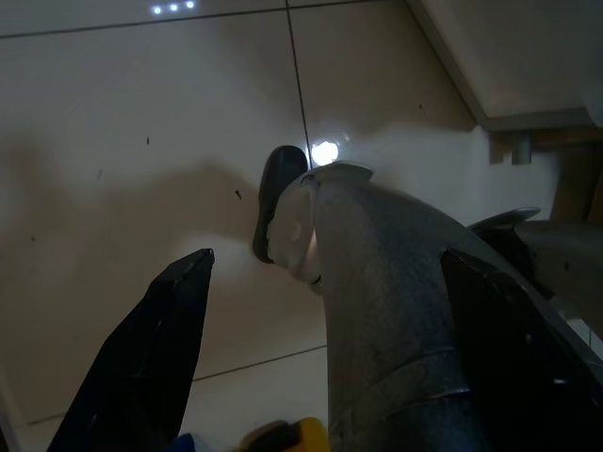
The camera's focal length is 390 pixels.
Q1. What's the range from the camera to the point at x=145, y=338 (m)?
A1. About 0.073 meters

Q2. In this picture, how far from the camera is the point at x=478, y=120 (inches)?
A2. About 24.7 inches

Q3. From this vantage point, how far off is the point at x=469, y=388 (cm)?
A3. About 9.0 centimeters

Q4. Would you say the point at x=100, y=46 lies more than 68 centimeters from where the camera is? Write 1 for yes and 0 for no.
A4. 0

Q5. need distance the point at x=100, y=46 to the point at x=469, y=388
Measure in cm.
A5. About 60.4 centimeters

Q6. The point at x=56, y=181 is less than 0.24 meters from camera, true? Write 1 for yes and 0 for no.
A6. 0

